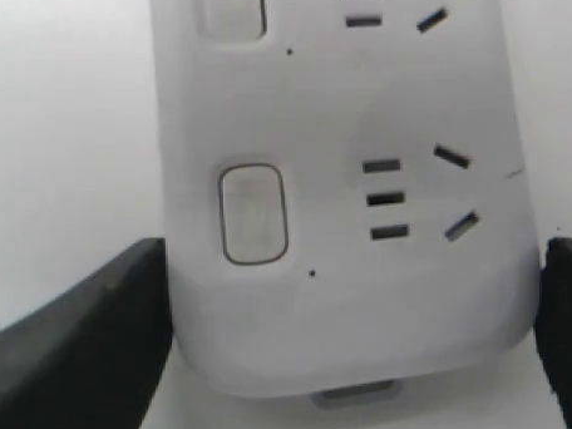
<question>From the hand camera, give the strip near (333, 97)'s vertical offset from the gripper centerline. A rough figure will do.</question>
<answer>39 millimetres up.</answer>
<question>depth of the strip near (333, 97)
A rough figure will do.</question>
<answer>About 118 millimetres.</answer>
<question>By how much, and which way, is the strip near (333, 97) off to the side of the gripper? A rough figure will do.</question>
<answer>6 millimetres to the left.</answer>
